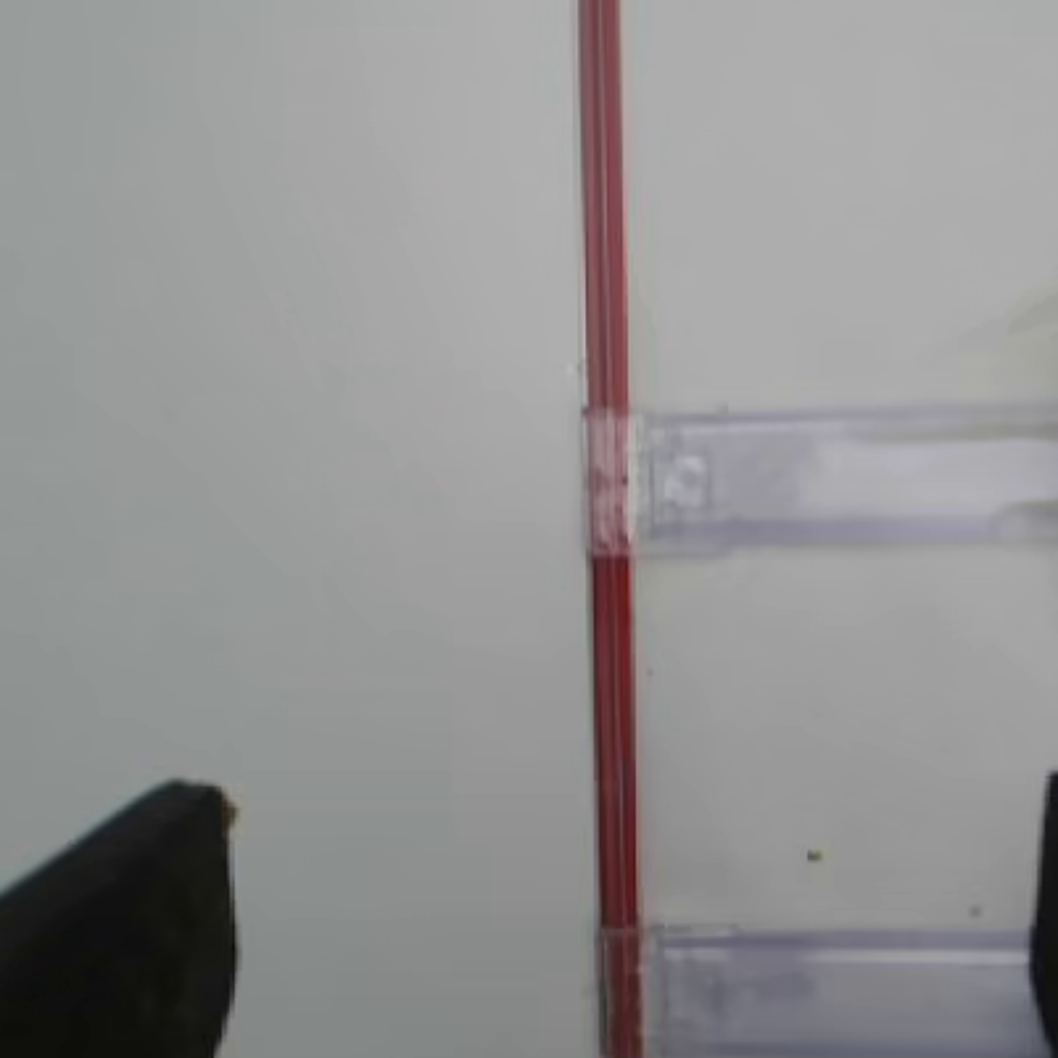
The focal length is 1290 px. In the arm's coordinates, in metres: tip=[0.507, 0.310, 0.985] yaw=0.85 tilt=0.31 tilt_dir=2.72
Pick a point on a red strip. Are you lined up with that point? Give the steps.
Red strip: pixel (602, 59)
Where the gripper would land: (699, 614)
Offset right in the picture ≈ -0.024 m
Offset up in the picture ≈ 0.140 m
Picture right, in the arm's axes = (cos(yaw), sin(yaw)) = (cos(0.85), sin(0.85)) = (0.660, 0.751)
Picture up, in the arm's axes = (-sin(yaw), cos(yaw)) = (-0.751, 0.660)
Move = offset right × picture right + offset up × picture up = -0.024 × (0.660, 0.751) + 0.140 × (-0.751, 0.660) = (-0.121, 0.074) m
Target = tip + move = (0.507, 0.310) + (-0.121, 0.074) = (0.386, 0.384) m
Distance to move = √((-0.121)² + 0.074²) = 0.142 m
Lined up (within 0.02 m)? 0.142 ≥ 0.02, so no
